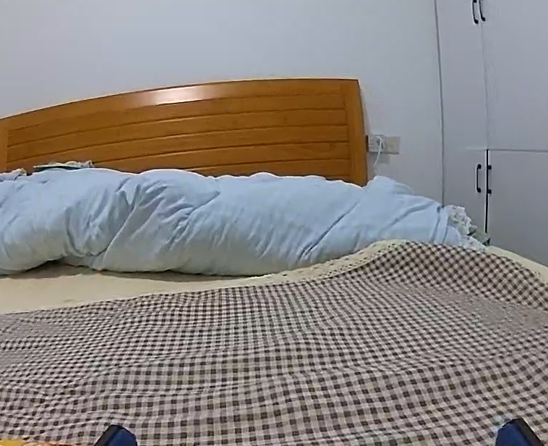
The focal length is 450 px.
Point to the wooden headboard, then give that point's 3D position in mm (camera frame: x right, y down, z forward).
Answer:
(185, 130), at (-401, -422, 1966)

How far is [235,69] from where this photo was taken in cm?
202.8

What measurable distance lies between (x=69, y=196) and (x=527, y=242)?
1552mm

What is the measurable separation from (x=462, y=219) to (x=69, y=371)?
2.939ft

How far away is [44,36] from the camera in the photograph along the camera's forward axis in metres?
1.89

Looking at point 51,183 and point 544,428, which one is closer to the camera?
point 544,428

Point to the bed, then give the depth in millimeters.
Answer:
[394, 339], 547 millimeters

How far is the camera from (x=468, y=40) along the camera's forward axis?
70.82 inches

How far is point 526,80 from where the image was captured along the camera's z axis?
141.4 cm

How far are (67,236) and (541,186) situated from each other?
1.53 meters

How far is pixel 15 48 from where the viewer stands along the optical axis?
1.87 m

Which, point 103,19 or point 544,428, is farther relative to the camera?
point 103,19

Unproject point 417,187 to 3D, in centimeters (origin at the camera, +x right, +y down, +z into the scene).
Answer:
(72.3, -19.2, 219.0)

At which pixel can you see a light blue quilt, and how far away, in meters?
(205, 224), 0.918 meters

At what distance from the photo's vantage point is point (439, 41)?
2094 mm

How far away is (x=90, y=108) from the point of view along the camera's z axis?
1.92 meters

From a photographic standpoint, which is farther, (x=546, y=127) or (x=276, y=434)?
(x=546, y=127)

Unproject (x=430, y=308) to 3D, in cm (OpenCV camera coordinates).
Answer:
(23.6, 12.5, 63.6)

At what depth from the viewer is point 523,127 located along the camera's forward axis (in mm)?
1479

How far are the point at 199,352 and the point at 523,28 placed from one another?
1.60 metres
